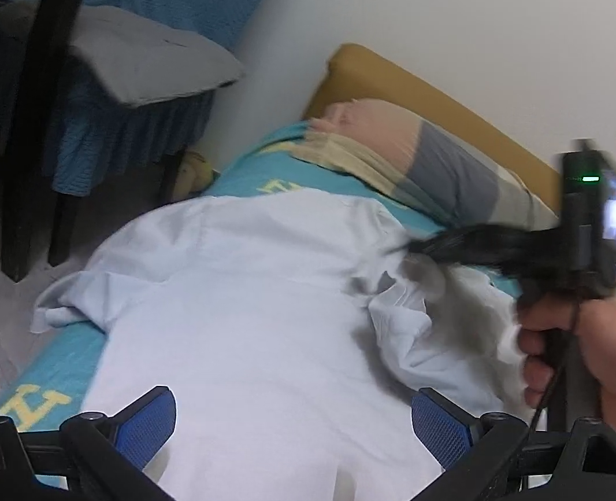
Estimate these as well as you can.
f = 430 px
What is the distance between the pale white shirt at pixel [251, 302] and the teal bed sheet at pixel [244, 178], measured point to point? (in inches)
Around 9.9 in
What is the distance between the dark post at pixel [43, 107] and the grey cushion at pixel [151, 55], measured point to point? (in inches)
Around 7.8 in
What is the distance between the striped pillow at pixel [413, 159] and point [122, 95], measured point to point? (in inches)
Around 17.0 in
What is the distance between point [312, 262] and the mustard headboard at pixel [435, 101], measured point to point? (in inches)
Around 28.5 in
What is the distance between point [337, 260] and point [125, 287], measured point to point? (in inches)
Around 6.8 in
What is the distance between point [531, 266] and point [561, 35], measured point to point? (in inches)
Around 38.3 in
